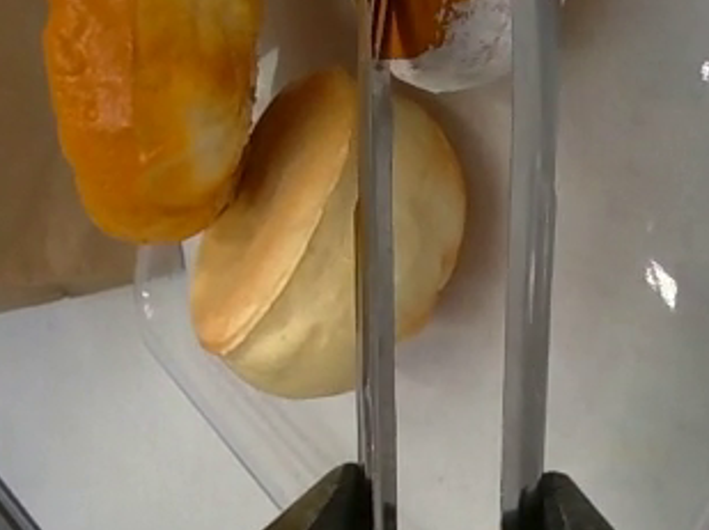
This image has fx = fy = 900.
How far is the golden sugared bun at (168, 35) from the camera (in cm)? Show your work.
Physical span ~ 3.8 cm
Edge pixels: (44, 35), (255, 35)
Apparent span = 255 - 44 = 211 px
Depth = focal length * physical span / apparent span = 900 * 3.8 / 211 = 16.2 cm
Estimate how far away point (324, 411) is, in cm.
29.4
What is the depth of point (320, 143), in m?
0.18
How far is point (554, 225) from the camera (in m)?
0.21
